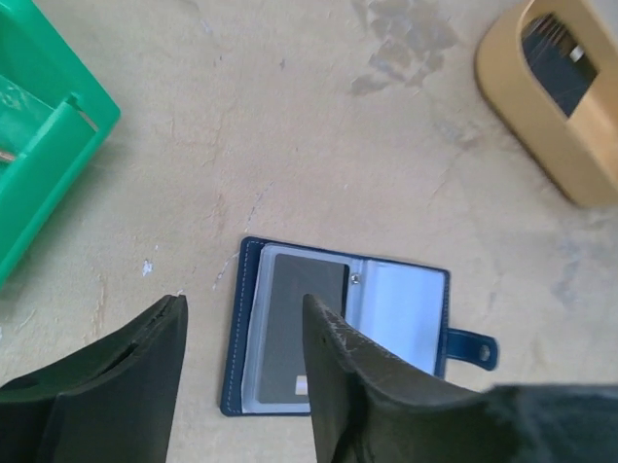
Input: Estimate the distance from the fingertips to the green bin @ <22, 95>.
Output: 16.4 centimeters
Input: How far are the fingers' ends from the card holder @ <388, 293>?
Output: 15.3 centimeters
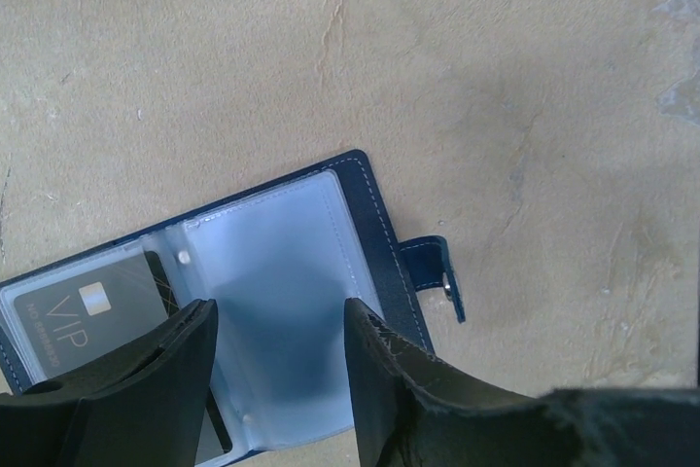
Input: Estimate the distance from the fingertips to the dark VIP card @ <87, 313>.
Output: 7.0 centimeters
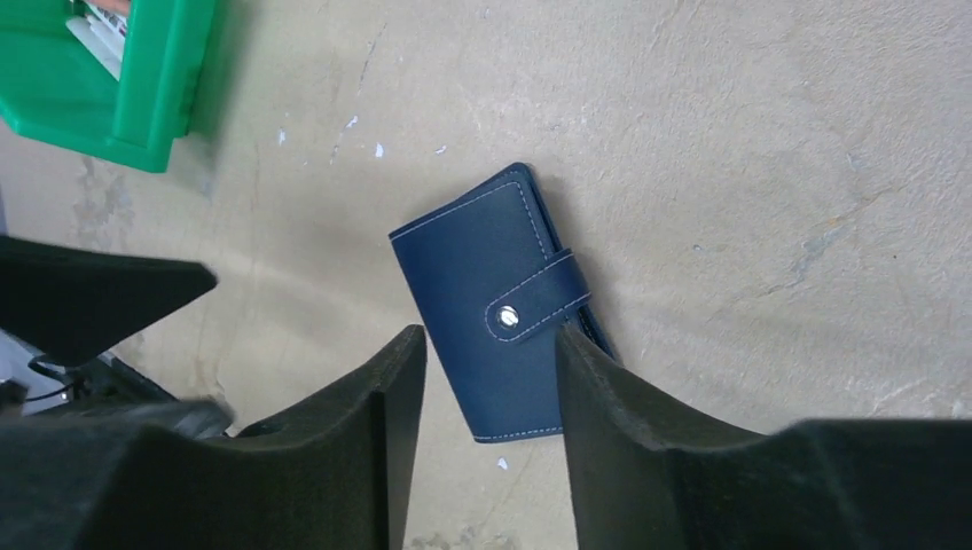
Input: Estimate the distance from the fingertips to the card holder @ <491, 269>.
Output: 5.6 centimeters
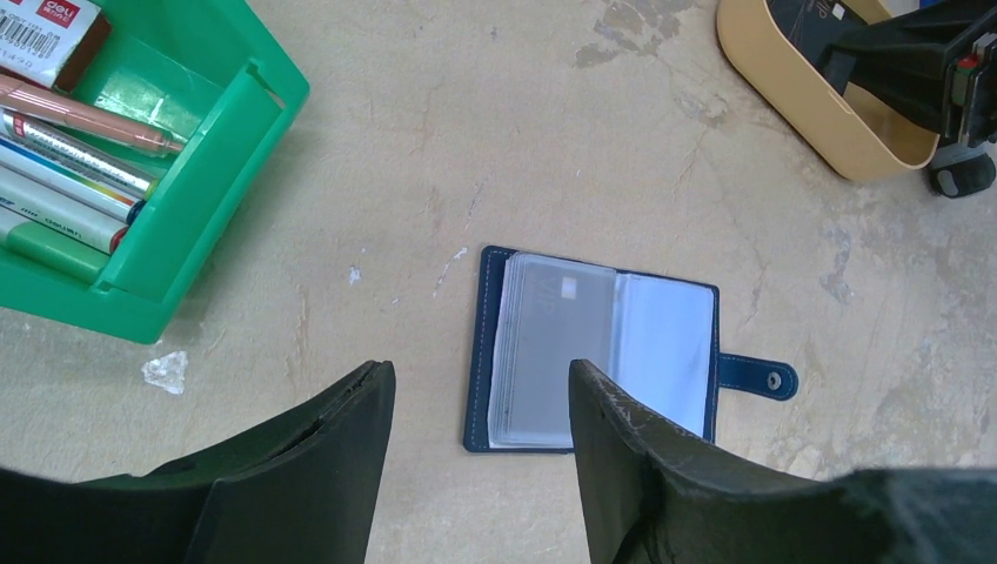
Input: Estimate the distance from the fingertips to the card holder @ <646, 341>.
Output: 16.1 centimeters
